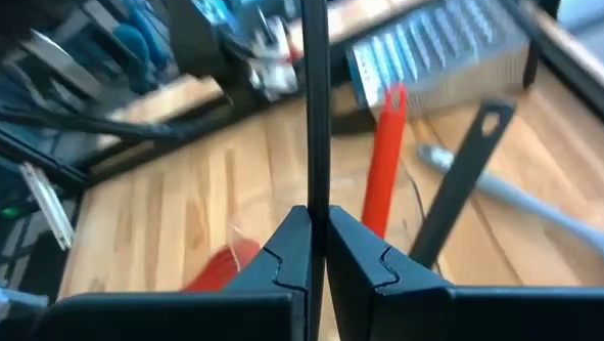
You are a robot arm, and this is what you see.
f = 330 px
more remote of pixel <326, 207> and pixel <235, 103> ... pixel <235, 103>
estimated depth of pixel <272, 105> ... 20.5 inches
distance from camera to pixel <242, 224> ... 17.0 inches
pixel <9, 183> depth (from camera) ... 26.7 inches
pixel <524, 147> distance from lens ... 13.6 inches
